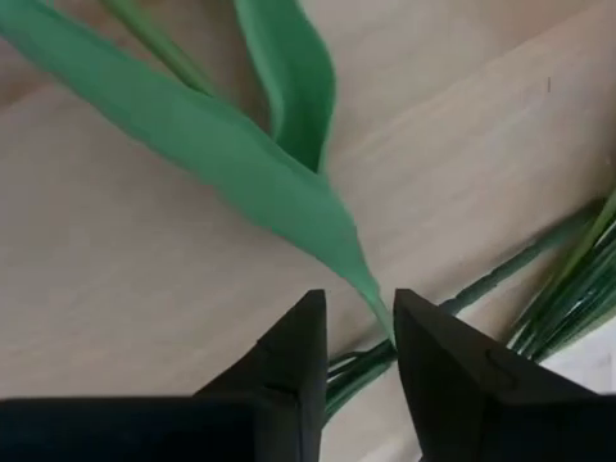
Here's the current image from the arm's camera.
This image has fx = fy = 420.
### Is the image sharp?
No, the image is somewhat soft and blurry.

### what is distance of the spot at 82,86 to the camera
[centimeters] A rough figure will do. Return JSON.
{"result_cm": 8}

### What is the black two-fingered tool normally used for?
gripping and picking things up

### What depth does the camera see the spot at 306,22 at, in centimeters? A rough figure will do. Return JSON.
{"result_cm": 9}

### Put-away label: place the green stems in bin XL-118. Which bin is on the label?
The label says bin XL-118.

### What is the Euclidean distance between the spot at 82,86 and the green leaf at pixel 202,128, in centimeters? A rough figure will do. Return JSON.
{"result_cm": 2}

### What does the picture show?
A black two-fingered gripper reaches toward green leaves and stems lying on a light wooden surface.

### the depth at the green leaf at pixel 202,128, in centimeters? A rough figure will do. Return JSON.
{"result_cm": 8}

